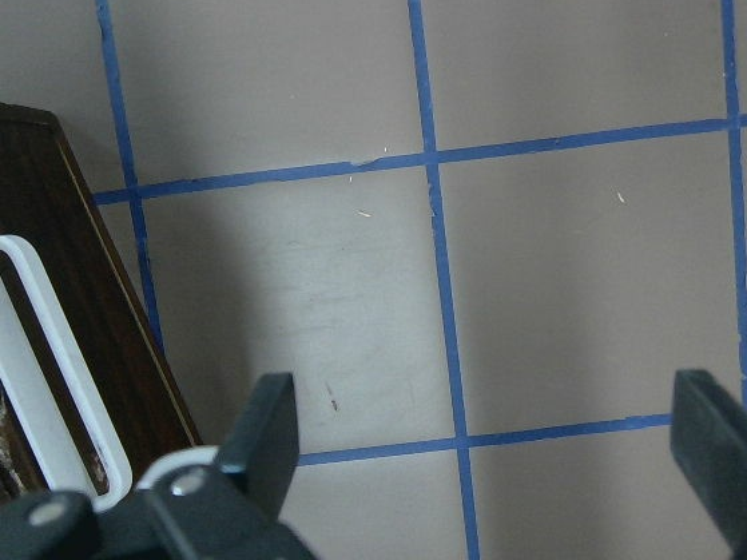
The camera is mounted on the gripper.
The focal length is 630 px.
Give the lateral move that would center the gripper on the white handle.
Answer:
It comes to 23.7 centimetres left.
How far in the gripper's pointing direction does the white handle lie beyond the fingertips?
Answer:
Around 15.6 centimetres to go.
